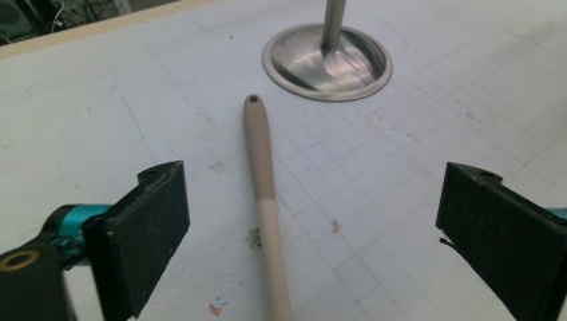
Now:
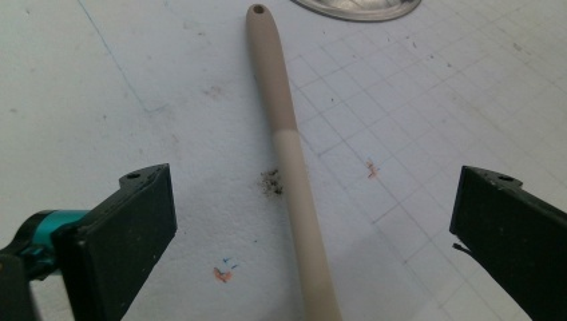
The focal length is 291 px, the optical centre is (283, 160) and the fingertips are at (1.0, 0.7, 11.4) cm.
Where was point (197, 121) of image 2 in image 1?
[203, 190]
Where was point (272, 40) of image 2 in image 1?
[262, 125]
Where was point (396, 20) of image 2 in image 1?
[366, 98]
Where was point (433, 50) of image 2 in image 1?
[396, 122]
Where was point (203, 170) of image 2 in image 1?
[206, 228]
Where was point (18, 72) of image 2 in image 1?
[80, 157]
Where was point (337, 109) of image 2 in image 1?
[311, 176]
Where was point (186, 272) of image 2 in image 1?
[189, 307]
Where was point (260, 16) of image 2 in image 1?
[254, 105]
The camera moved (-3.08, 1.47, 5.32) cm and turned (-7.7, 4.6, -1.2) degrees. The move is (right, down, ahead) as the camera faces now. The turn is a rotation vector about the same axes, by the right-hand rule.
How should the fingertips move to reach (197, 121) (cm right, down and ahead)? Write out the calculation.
Same point in image 1: (203, 190)
Lens distortion: small
Without the rotation = (203, 190) rotated by (7.7, -4.6, 1.2) degrees = (177, 149)
Shift in y = 149 - 121 = 28 px
Pixels from centre = 149 - 160 = -11 px
Depth = (focal length * move down - pixels from centre * move ahead) / shift = (291 * 1.47 - (-11) * 5.32) / 28 = (427.77 - (-58.52)) / 28 = 486.29 / 28 = 17.4 cm
Right of the camera = (x - centre x) * depth / focal length = (197 - 283) * 17.4 / 291 = -5.1 cm
Down from the camera = (y - centre y) * depth / focal length = (121 - 160) * 17.4 / 291 = -2.3 cm
Offset = (right, down, depth) - fingertips = (-5.1, -2.3, 17.4) - (1.0, 0.7, 11.4) = (-6.1, -3.0, 6.0) cm
Is that point where the fingertips would close? no
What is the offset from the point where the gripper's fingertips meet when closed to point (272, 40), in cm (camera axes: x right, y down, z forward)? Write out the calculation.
Same point in image 1: (262, 125)
Lens distortion: small
Without the rotation = (262, 125) rotated by (7.7, -4.6, 1.2) degrees = (239, 83)
Shift in y = 83 - 40 = 43 px
Pixels from centre = 83 - 160 = -77 px
Depth = (focal length * move down - pixels from centre * move ahead) / shift = (291 * 1.47 - (-77) * 5.32) / 43 = (427.77 - (-409.64)) / 43 = 837.41 / 43 = 19.5 cm
Right of the camera = (x - centre x) * depth / focal length = (272 - 283) * 19.5 / 291 = -0.7 cm
Down from the camera = (y - centre y) * depth / focal length = (40 - 160) * 19.5 / 291 = -8.0 cm
Offset = (right, down, depth) - fingertips = (-0.7, -8.0, 19.5) - (1.0, 0.7, 11.4) = (-1.7, -8.7, 8.1) cm
Is that point where the fingertips would close? no
